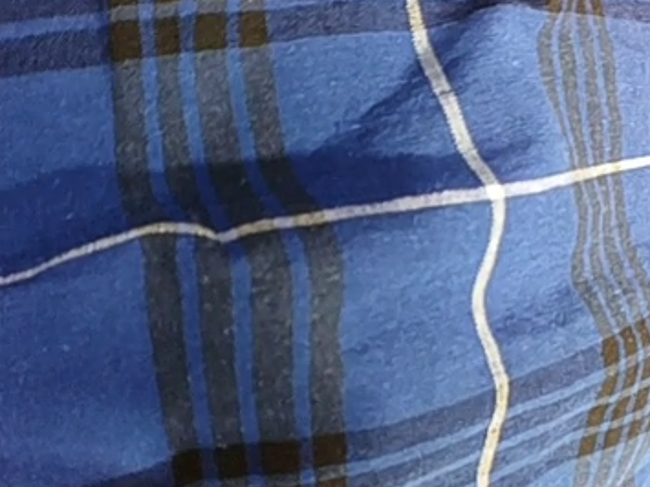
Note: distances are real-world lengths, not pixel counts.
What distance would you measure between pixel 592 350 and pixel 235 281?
0.109 meters

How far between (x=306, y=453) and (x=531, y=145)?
0.094 metres

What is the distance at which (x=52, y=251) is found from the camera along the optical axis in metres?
0.106

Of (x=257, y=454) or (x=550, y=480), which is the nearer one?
(x=257, y=454)

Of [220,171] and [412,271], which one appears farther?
[412,271]

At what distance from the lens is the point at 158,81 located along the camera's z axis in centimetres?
11.3

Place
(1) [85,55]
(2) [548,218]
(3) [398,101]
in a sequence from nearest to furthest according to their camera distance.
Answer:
(1) [85,55]
(3) [398,101]
(2) [548,218]

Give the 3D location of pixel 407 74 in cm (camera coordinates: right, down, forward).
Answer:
(1.9, -3.8, 13.7)

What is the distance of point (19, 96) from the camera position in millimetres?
102

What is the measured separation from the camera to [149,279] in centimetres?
11.4

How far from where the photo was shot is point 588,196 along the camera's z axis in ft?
0.539

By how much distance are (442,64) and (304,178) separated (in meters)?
0.044

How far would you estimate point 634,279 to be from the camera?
17.5 cm

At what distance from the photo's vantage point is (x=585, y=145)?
0.163 m

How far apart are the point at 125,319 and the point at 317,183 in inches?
1.86

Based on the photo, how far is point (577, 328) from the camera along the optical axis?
6.56 inches

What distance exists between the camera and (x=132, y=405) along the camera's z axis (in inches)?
4.46

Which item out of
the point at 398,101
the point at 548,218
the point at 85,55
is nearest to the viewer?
the point at 85,55

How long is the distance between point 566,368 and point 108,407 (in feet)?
0.399

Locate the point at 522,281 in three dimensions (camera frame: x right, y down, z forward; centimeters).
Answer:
(5.1, 1.0, 15.5)

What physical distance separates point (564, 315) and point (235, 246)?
95mm

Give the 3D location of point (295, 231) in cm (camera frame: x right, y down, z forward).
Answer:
(-0.6, -0.2, 12.7)

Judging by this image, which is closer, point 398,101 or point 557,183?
point 398,101
